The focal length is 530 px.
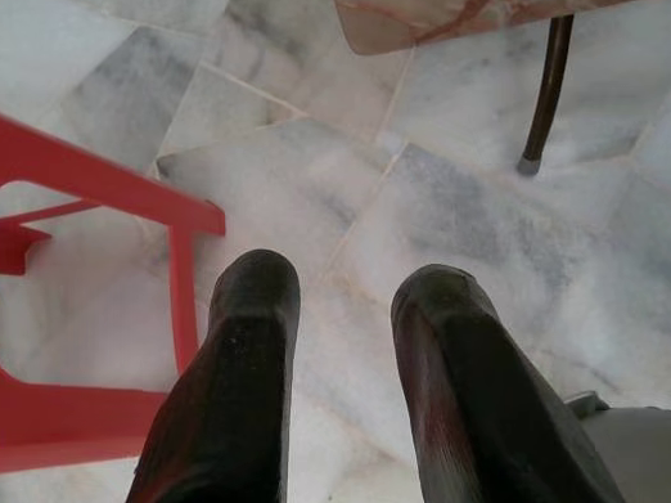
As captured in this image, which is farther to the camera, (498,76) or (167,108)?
(167,108)

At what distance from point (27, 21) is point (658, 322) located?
106.6cm

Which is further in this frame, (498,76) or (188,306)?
(498,76)

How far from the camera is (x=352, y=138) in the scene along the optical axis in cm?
73.0

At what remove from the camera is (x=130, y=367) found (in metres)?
0.730

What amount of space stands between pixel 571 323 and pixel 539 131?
8.93 inches

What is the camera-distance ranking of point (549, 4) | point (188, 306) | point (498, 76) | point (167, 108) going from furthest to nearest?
1. point (167, 108)
2. point (498, 76)
3. point (188, 306)
4. point (549, 4)

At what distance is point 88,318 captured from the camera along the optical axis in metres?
0.763

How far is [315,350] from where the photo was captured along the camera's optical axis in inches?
26.60

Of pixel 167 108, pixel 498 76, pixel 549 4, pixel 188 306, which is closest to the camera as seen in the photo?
pixel 549 4

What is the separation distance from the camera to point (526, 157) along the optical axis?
644mm

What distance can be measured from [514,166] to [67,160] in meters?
0.517

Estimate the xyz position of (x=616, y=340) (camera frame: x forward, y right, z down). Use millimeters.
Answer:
(612, 325, 104)

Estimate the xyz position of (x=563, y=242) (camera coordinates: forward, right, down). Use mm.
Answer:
(646, 278, -10)

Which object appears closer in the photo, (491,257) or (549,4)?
(549,4)

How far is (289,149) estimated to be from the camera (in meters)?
0.745

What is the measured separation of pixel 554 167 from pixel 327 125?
11.99 inches

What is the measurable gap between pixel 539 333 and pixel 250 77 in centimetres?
53.9

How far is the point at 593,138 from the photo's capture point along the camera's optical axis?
0.666 m

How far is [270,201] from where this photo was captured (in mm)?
734

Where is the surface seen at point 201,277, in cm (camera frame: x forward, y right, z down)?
(73.3, -19.0, 3.8)

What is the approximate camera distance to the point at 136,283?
0.751m

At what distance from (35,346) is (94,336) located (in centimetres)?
10.6
